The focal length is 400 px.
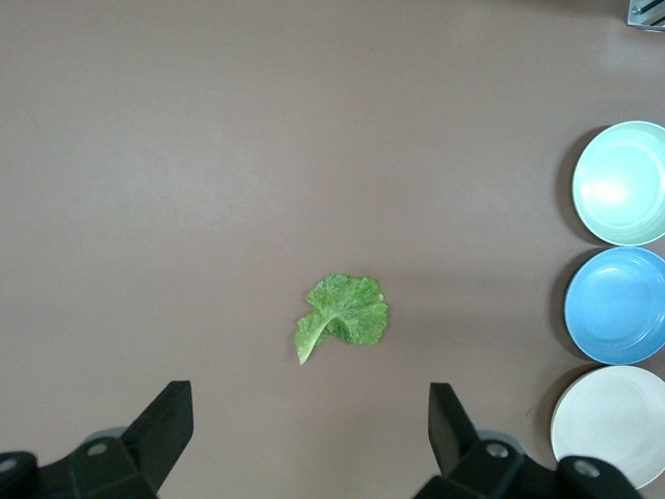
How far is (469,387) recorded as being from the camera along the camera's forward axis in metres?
0.683

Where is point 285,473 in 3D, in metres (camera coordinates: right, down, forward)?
(-0.086, 0.374, 0.681)

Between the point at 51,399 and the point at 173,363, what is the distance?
0.675 feet

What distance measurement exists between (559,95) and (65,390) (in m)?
0.934

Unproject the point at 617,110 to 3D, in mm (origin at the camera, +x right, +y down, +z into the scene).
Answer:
(461, -234, 653)

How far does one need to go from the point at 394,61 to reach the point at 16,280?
68.8 centimetres

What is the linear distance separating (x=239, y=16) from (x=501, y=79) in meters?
0.422

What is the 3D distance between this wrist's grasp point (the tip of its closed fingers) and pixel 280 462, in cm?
59.7

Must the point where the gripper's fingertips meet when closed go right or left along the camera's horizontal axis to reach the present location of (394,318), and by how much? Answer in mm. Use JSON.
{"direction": "right", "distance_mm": 107}

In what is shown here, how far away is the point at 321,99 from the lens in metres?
0.629

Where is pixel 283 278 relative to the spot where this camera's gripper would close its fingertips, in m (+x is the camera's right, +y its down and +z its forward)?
(-0.075, -0.023, 0.487)

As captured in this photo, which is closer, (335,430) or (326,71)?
(326,71)

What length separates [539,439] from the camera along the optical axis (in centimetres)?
69.9

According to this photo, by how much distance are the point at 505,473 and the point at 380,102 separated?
613 millimetres

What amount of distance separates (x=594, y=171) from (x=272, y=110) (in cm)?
52.7

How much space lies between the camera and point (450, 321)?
0.671m

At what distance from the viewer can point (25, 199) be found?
620 millimetres

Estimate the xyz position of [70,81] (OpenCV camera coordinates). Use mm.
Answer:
(-405, -263, 608)

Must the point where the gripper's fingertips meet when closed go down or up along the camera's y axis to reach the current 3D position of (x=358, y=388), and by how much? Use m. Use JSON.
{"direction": "down", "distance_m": 0.163}

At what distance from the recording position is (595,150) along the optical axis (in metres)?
0.640

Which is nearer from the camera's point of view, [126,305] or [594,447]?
[126,305]

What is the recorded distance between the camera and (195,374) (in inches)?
25.92

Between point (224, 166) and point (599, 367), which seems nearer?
point (224, 166)

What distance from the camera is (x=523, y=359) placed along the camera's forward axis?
68.3 centimetres

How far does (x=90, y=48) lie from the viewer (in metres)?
0.605
